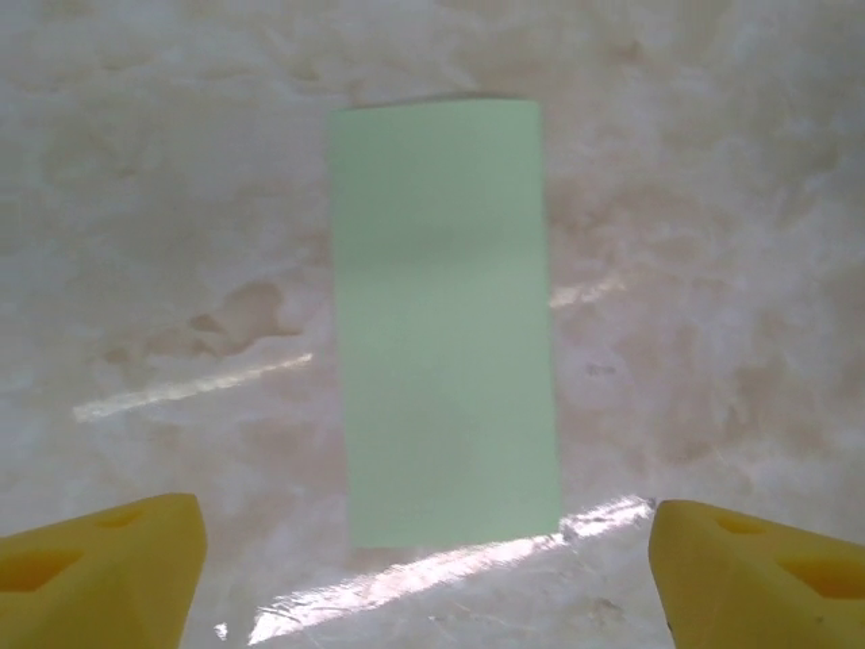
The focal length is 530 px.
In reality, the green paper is 9.5 cm wide.
